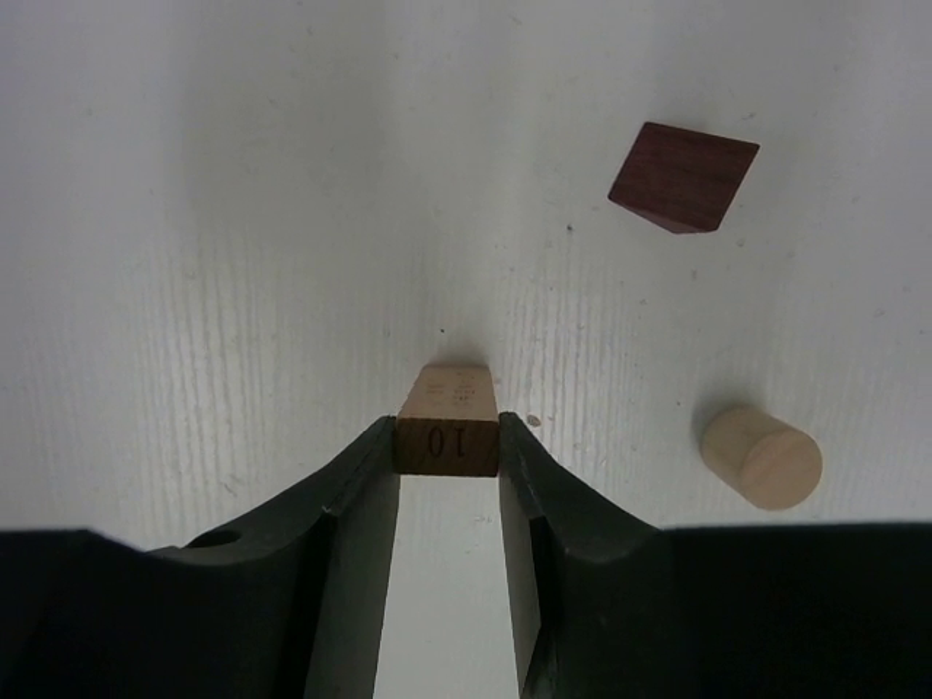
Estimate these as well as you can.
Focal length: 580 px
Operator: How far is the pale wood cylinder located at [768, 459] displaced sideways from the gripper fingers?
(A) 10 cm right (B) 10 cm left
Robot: A
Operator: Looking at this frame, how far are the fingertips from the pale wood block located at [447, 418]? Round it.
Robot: 2 cm
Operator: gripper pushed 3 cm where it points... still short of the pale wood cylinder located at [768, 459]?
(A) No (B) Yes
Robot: A
